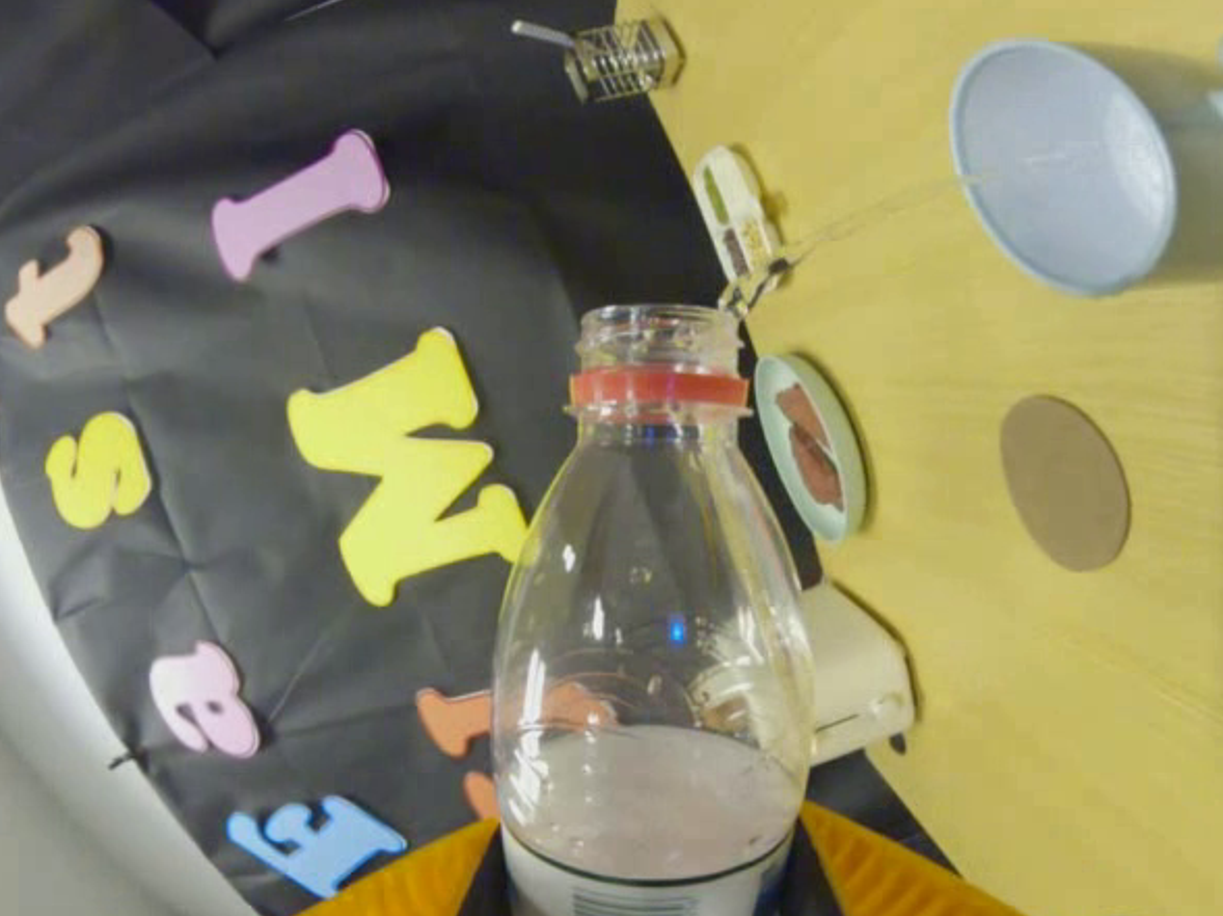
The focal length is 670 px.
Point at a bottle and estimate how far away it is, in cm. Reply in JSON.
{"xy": [648, 682], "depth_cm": 9.9}
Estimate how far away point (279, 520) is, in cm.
85.5
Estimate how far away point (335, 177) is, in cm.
73.6
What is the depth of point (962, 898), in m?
0.086
